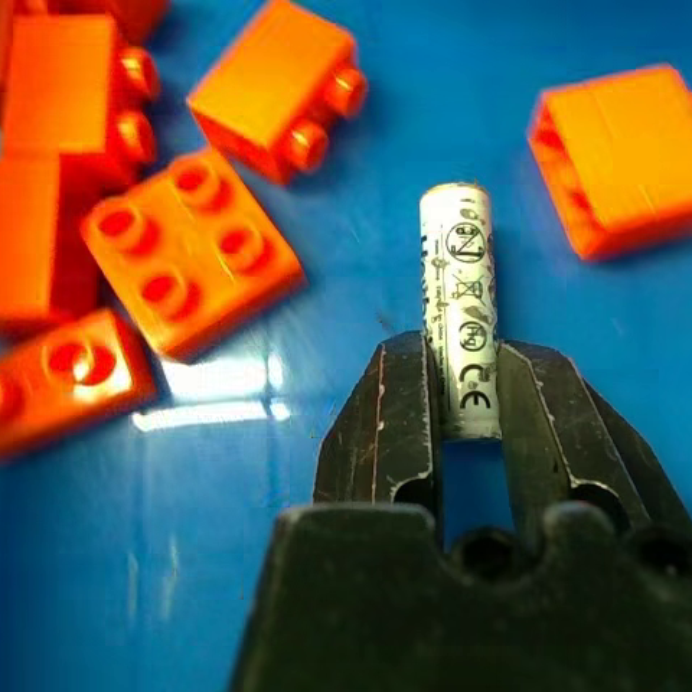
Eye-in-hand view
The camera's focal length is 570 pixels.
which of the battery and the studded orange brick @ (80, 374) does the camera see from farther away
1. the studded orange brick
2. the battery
2

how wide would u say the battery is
1.5 centimeters.

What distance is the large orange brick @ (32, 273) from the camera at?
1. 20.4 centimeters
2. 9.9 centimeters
2

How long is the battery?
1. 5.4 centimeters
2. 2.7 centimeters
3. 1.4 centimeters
1

